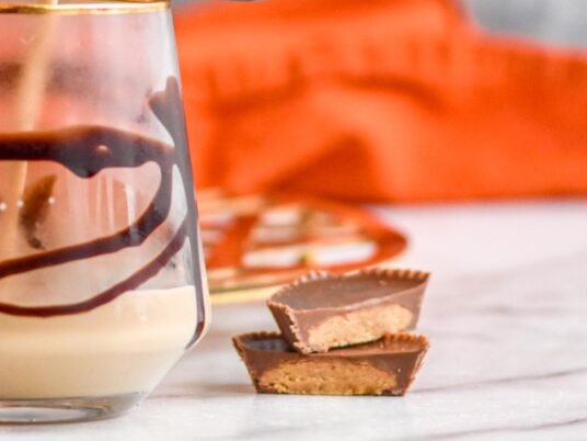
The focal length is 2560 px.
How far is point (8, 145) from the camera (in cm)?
58.0
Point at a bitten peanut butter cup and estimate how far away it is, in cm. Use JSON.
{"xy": [332, 365], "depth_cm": 64.2}
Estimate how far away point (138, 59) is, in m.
0.594
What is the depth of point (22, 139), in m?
0.580
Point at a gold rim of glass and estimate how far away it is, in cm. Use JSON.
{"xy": [16, 7], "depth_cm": 58.4}
